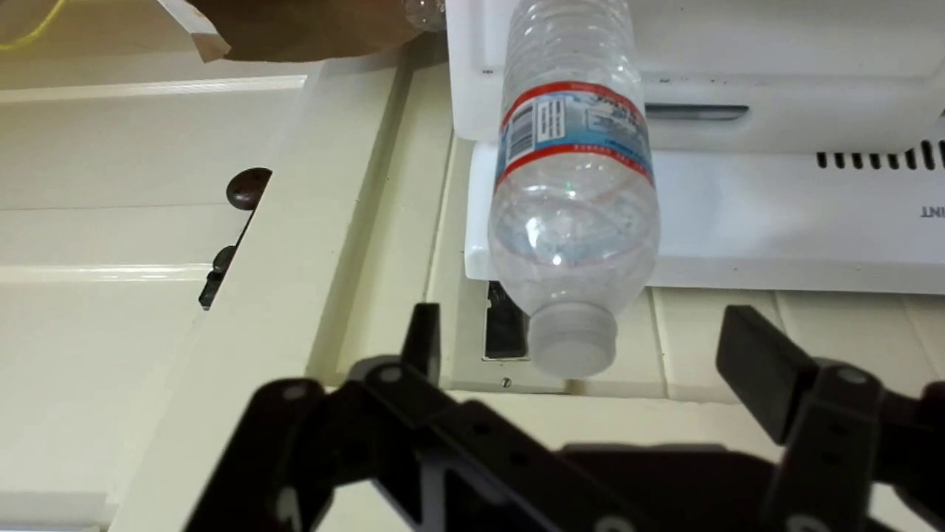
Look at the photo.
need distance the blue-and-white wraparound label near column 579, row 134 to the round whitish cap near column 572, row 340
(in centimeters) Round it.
~7 cm

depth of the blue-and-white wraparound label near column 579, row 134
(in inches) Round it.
~7 in

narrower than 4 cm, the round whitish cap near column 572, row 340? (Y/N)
Y

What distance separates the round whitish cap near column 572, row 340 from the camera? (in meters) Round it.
~0.17 m

